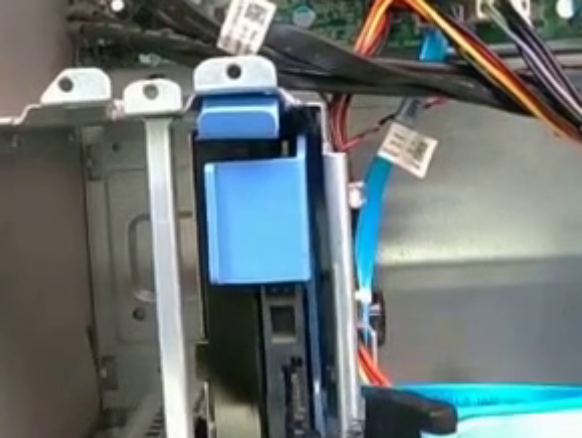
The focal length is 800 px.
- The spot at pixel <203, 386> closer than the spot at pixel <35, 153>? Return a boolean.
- True
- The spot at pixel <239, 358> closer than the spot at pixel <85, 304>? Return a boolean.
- True
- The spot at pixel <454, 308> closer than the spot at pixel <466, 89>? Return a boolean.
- False
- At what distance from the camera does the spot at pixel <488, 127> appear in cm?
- 32.5 cm from the camera.
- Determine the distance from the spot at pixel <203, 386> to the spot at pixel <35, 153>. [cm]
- About 12.7 cm.
